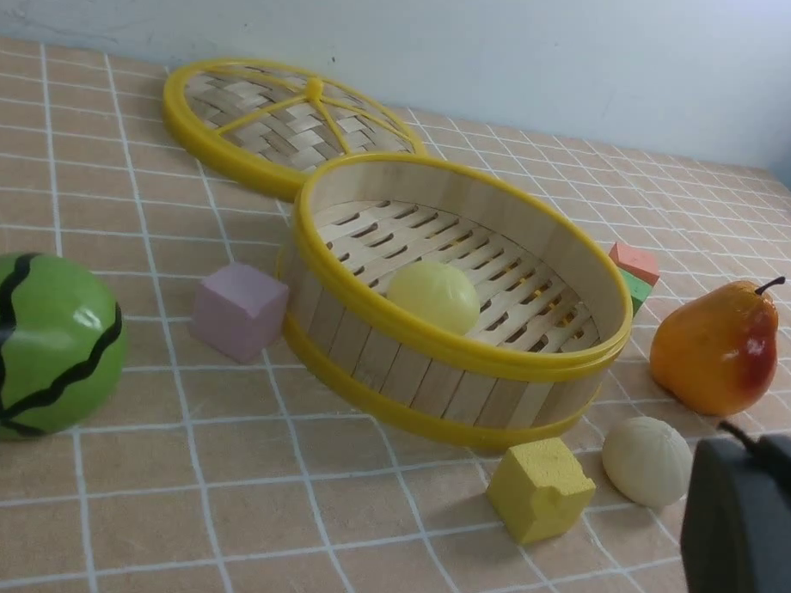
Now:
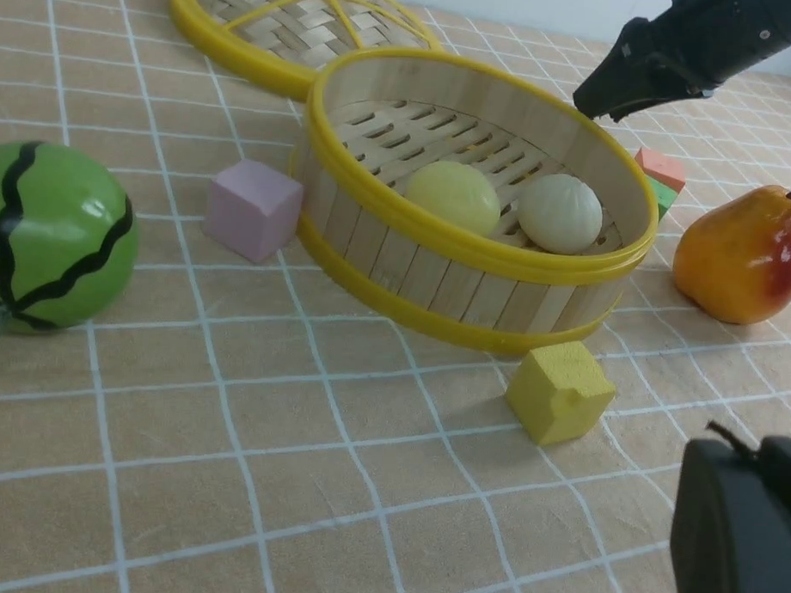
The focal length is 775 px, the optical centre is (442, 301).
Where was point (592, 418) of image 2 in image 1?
[573, 516]
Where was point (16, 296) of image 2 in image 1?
[6, 404]
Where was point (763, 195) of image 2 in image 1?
[732, 291]
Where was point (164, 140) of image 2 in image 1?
[155, 242]
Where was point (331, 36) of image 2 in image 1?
[318, 140]
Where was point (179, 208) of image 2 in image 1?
[167, 309]
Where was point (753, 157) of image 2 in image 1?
[726, 248]
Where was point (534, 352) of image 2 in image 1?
[513, 449]
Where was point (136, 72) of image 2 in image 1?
[129, 176]
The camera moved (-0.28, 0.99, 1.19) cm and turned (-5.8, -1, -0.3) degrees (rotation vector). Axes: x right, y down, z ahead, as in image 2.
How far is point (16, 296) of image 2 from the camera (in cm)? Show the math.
Same point in image 1: (6, 404)
Lens distortion: small
With the camera's turn undone = (6, 404) rotated by (5.8, 1, 0.3) degrees = (27, 322)
Parallax in y = 322 - 296 = 26 px
Pixels from centre = 322 - 301 = 21 px
Depth = (focal length * move down - pixels from centre * move ahead) / parallax = (775 * 0.99 - 21 * 1.19) / 26 = (767.25 - 24.99) / 26 = 742.26 / 26 = 28.5 cm
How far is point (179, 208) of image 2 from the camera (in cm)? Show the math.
Same point in image 1: (167, 309)
Lens distortion: small
With the camera's turn undone = (167, 309) rotated by (5.8, 1, 0.3) degrees = (181, 229)
Parallax in y = 229 - 208 = 21 px
Pixels from centre = 229 - 301 = -72 px
Depth = (focal length * move down - pixels from centre * move ahead) / parallax = (775 * 0.99 - (-72) * 1.19) / 21 = (767.25 - (-85.68)) / 21 = 852.93 / 21 = 40.6 cm
